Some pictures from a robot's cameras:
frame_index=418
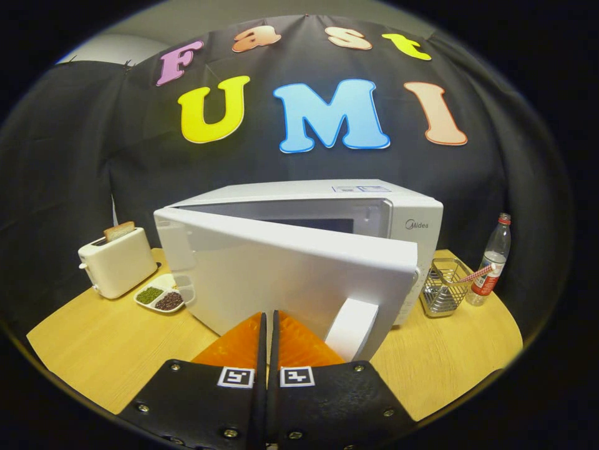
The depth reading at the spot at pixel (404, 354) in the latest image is 221 mm.
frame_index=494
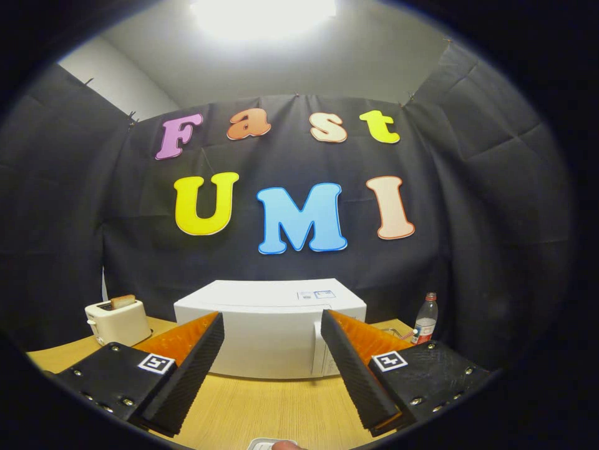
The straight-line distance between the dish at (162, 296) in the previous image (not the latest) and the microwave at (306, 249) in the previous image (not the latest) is 442 mm.
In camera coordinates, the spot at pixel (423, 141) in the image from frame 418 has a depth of 485 mm.
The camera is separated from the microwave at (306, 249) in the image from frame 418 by 120 mm.
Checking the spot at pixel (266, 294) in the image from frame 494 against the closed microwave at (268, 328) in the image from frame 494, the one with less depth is the closed microwave at (268, 328) in the image from frame 494.
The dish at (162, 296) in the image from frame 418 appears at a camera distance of 371 mm.
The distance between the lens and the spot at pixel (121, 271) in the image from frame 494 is 680 mm.
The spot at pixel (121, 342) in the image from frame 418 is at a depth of 206 mm.
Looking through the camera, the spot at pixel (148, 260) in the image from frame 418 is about 475 mm away.
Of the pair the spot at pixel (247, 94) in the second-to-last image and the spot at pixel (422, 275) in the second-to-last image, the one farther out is the spot at pixel (247, 94) in the second-to-last image.
